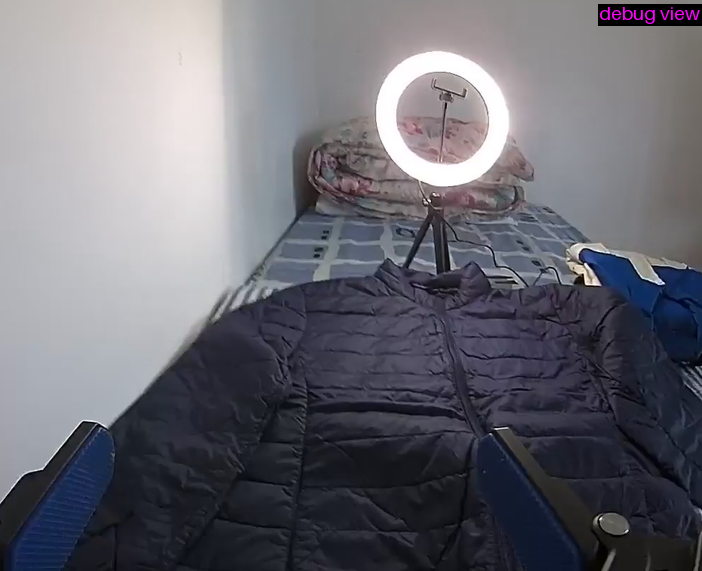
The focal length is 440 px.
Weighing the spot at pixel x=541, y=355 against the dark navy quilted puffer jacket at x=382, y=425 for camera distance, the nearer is the dark navy quilted puffer jacket at x=382, y=425.
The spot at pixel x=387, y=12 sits 160.1 centimetres from the camera.
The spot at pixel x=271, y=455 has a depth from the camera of 44.2 centimetres.
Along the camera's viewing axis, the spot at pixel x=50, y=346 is 34.9 centimetres out.
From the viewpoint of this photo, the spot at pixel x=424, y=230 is 91.8 centimetres away.
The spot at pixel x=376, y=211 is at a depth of 145.3 centimetres.
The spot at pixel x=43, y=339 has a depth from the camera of 33.9 centimetres.
